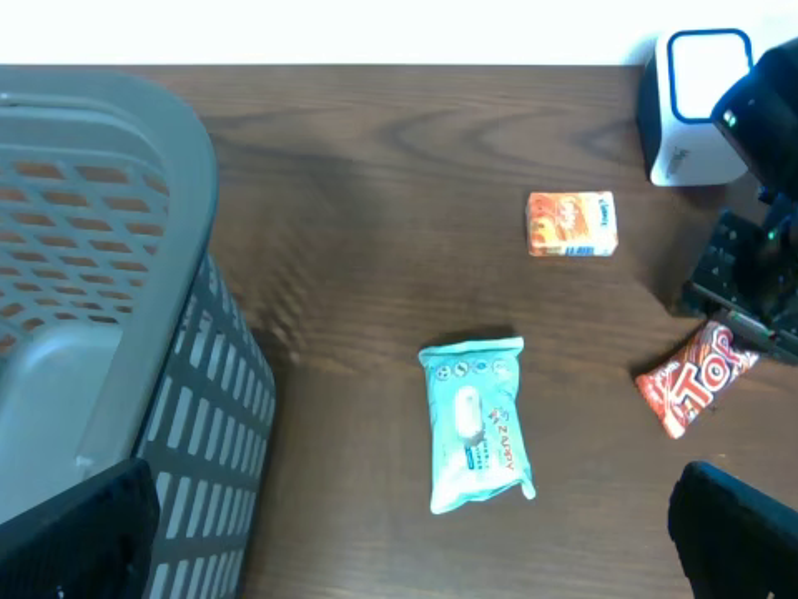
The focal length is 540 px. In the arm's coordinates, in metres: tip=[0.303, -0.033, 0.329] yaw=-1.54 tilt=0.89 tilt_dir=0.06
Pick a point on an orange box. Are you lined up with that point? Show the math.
Orange box: pixel (574, 215)
Spot straight below the gripper: (422, 537)
Gap right in the picture: about 0.136 m
Gap up in the picture: about 0.260 m
Picture right, in the arm's axes = (cos(yaw), sin(yaw)) = (cos(-1.54), sin(-1.54)) = (0.031, -1.000)
Picture up, in the arm's axes = (-sin(yaw), cos(yaw)) = (1.000, 0.031)
Move = gap right * picture right + gap up * picture up = 0.136 * (0.031, -1.000) + 0.260 * (1.000, 0.031) = (0.264, -0.128) m
Target = tip + move = (0.303, -0.033) + (0.264, -0.128) = (0.567, -0.161) m
Length of the move = sqrt(0.264^2 + (-0.128)^2) = 0.293 m
Lined up (within 0.02 m)? 0.293 >= 0.02, so no
